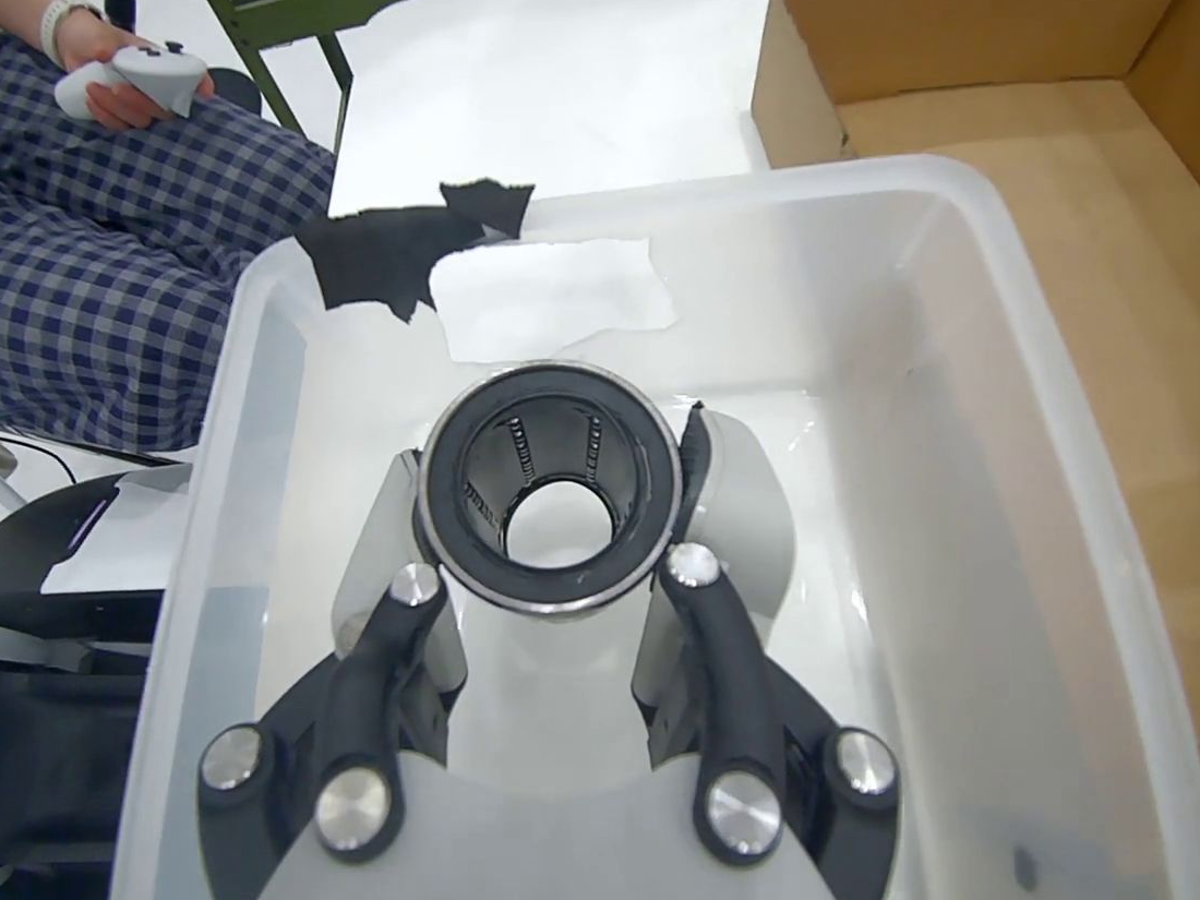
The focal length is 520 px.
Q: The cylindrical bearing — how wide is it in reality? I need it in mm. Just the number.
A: 51
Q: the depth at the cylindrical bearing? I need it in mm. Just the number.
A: 99
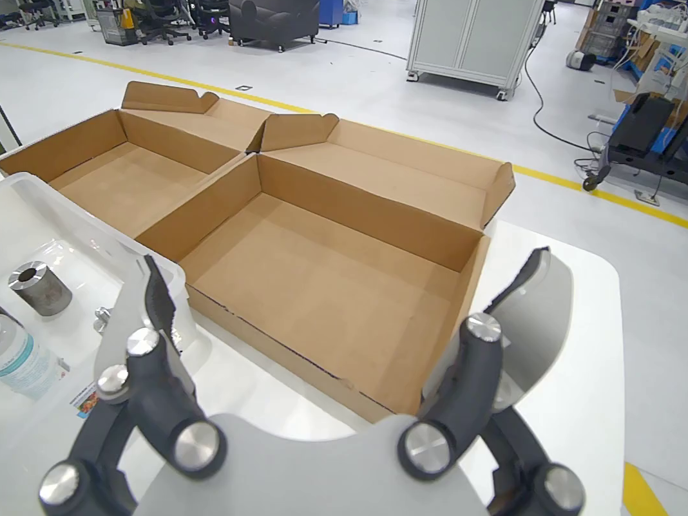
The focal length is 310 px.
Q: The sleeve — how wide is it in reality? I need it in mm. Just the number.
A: 38
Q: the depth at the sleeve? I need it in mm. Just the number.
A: 310
